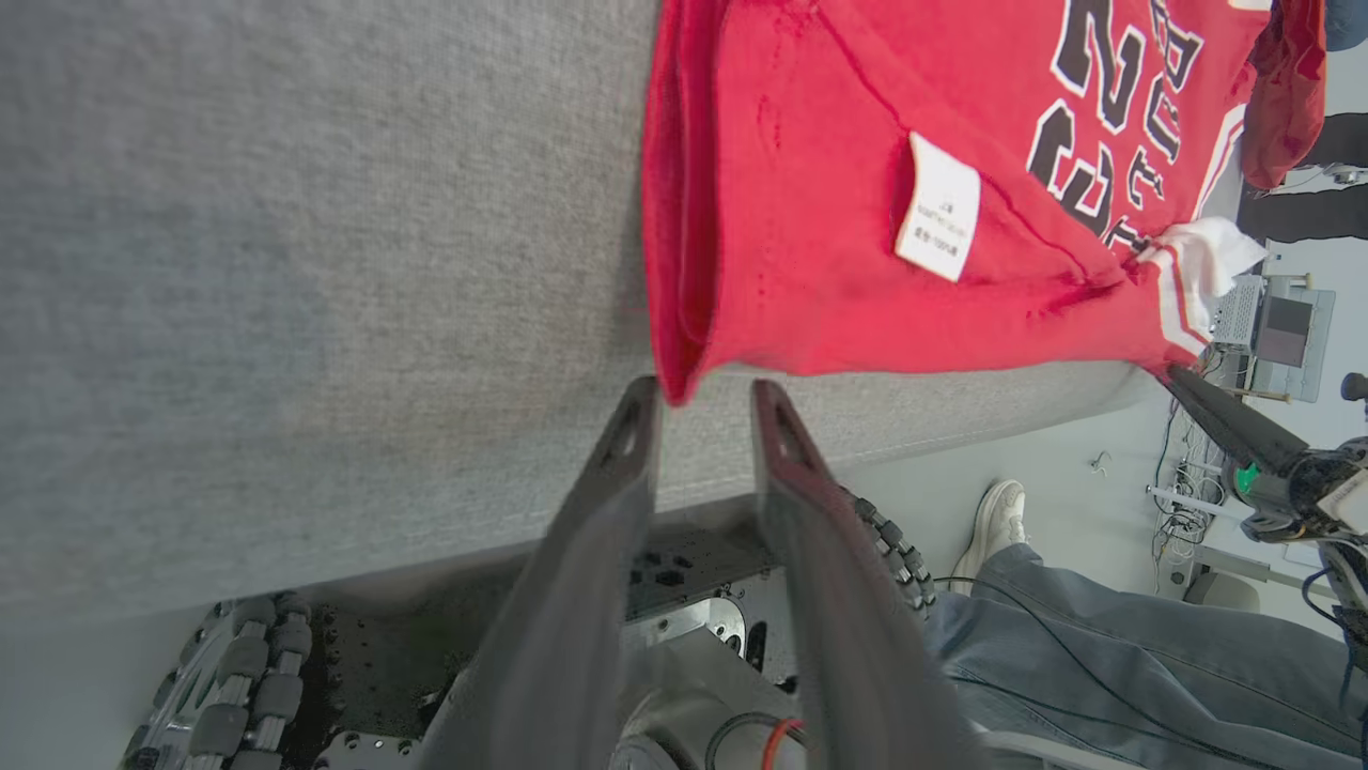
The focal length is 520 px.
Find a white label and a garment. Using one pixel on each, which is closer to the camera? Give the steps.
White label: at (937, 222), depth ≈ 13.3 cm
Garment: at (1232, 675), depth ≈ 56.1 cm
Depths: 13.3 < 56.1
Answer: white label
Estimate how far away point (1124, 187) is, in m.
0.223
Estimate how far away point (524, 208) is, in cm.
8.7
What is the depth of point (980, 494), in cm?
94.9
